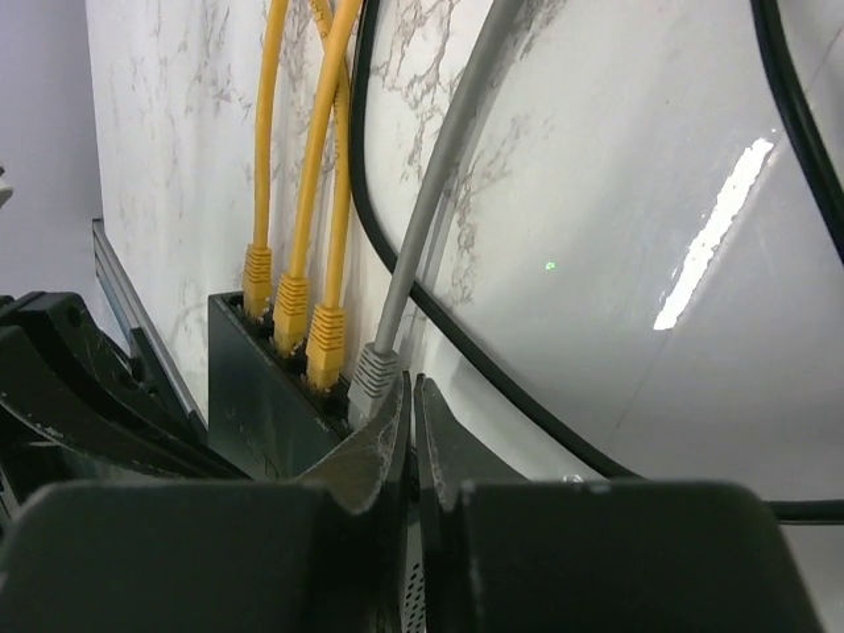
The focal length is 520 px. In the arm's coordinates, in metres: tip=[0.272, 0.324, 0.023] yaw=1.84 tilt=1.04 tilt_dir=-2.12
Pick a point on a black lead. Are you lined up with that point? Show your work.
Black lead: pixel (528, 408)
Where the gripper would land if lowered straight down: (449, 379)
Offset right in the picture: about 0.033 m
Offset up in the picture: about 0.000 m
Picture right, in the arm's axes = (cos(yaw), sin(yaw)) = (cos(1.84), sin(1.84)) = (-0.266, 0.964)
Picture up, in the arm's axes = (-sin(yaw), cos(yaw)) = (-0.964, -0.266)
Move = offset right * picture right + offset up * picture up = 0.033 * (-0.266, 0.964) + 0.000 * (-0.964, -0.266) = (-0.009, 0.032) m
New position = tip + move = (0.272, 0.324) + (-0.009, 0.032) = (0.263, 0.356) m
Length of the move = sqrt((-0.009)^2 + 0.032^2) = 0.033 m
Lined up (within 0.02 m)? 0.033 >= 0.02, so no
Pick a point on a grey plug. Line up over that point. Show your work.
Grey plug: pixel (373, 376)
Where the gripper would land if lowered straight down: (449, 379)
Offset right in the picture: about -0.023 m
Offset up in the picture: about -0.002 m
Picture right, in the arm's axes = (cos(yaw), sin(yaw)) = (cos(1.84), sin(1.84)) = (-0.266, 0.964)
Picture up, in the arm's axes = (-sin(yaw), cos(yaw)) = (-0.964, -0.266)
Move = offset right * picture right + offset up * picture up = -0.023 * (-0.266, 0.964) + (-0.002) * (-0.964, -0.266) = (0.008, -0.022) m
New position = tip + move = (0.272, 0.324) + (0.008, -0.022) = (0.280, 0.302) m
Length of the move = sqrt(0.008^2 + (-0.022)^2) = 0.023 m
Lined up already (within 0.02 m)? 0.023 >= 0.02, so no
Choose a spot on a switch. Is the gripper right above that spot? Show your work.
Switch: pixel (252, 383)
Where the gripper would land if lowered straight down: (449, 379)
Offset right in the picture: about -0.105 m
Offset up in the picture: about -0.022 m
Picture right, in the arm's axes = (cos(yaw), sin(yaw)) = (cos(1.84), sin(1.84)) = (-0.266, 0.964)
Picture up, in the arm's axes = (-sin(yaw), cos(yaw)) = (-0.964, -0.266)
Move = offset right * picture right + offset up * picture up = -0.105 * (-0.266, 0.964) + (-0.022) * (-0.964, -0.266) = (0.049, -0.095) m
New position = tip + move = (0.272, 0.324) + (0.049, -0.095) = (0.321, 0.229) m
Length of the move = sqrt(0.049^2 + (-0.095)^2) = 0.107 m
Lined up (within 0.02 m)? 0.107 >= 0.02, so no
